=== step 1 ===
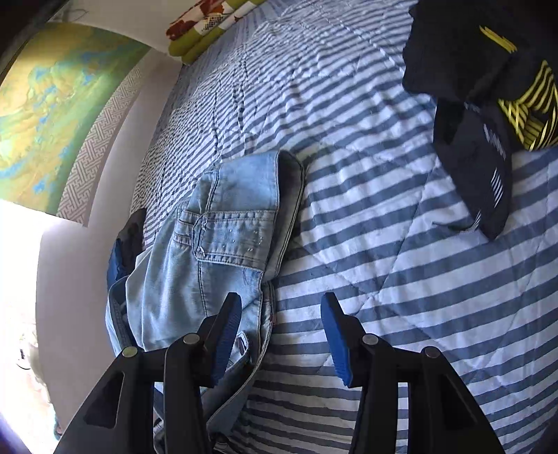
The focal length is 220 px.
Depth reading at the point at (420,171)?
4 in
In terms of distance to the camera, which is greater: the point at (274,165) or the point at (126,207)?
The point at (126,207)
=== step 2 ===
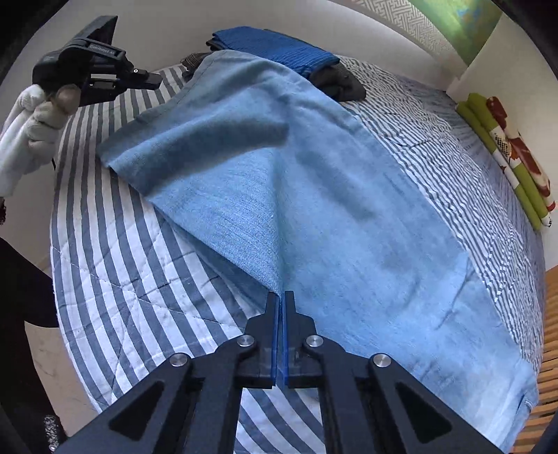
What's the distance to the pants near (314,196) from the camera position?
8 in
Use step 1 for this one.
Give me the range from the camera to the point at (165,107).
35 in
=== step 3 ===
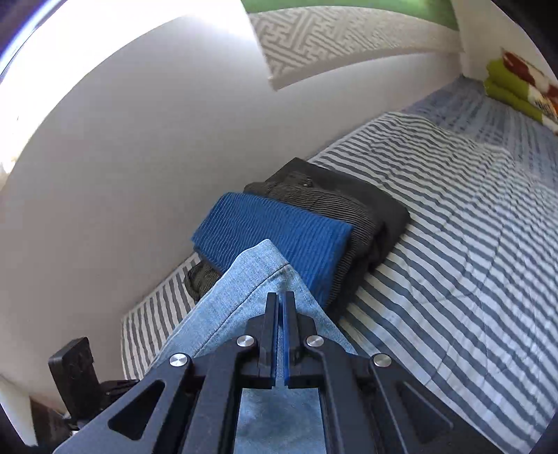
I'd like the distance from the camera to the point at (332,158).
18 in
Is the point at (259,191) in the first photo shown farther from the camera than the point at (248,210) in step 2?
Yes
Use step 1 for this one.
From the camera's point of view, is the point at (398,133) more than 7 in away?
No
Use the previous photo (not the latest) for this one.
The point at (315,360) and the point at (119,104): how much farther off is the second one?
6 in
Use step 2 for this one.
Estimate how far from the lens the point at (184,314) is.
6 in
